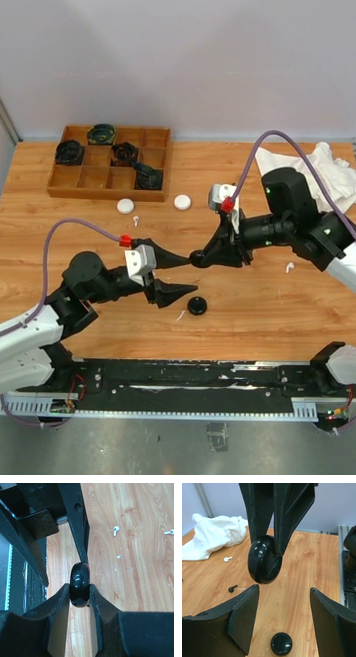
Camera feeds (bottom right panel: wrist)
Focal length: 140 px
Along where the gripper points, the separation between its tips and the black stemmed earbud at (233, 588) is 15 cm.
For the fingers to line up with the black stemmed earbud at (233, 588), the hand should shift 16 cm left.
